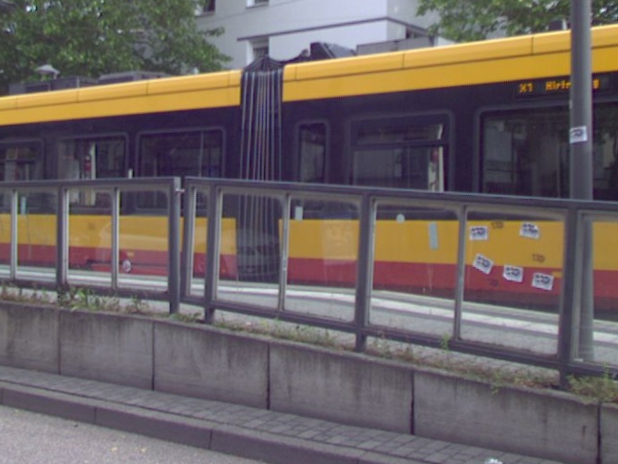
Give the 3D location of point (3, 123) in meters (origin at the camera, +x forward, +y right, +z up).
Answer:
(16.72, -5.58, 1.92)

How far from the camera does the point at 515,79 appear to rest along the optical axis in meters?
11.2

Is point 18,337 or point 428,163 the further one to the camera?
point 428,163

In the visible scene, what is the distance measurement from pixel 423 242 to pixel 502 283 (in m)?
1.08

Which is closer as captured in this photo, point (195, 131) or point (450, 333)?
point (450, 333)

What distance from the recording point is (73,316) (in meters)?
6.86

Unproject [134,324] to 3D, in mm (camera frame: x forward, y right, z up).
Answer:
(6523, -1220, -625)

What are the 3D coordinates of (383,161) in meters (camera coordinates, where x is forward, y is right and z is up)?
(14.96, 1.14, 1.08)

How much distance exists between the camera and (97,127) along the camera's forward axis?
15229 millimetres

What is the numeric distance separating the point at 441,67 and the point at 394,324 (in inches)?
261

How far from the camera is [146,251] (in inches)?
576

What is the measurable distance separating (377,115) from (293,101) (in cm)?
138

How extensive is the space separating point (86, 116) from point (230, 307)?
33.2 feet

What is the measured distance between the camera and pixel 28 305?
7211 millimetres

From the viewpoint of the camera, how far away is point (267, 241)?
13.3 meters

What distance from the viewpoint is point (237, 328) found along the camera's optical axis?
6156 millimetres

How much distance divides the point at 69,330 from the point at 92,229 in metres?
8.62

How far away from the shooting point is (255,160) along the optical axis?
13.4 m

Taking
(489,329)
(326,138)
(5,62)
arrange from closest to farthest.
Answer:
(489,329), (326,138), (5,62)

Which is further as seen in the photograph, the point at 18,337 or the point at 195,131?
the point at 195,131

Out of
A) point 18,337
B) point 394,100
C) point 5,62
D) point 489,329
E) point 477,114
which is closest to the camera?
point 489,329

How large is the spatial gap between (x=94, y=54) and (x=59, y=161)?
2506 centimetres

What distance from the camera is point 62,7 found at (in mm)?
34256
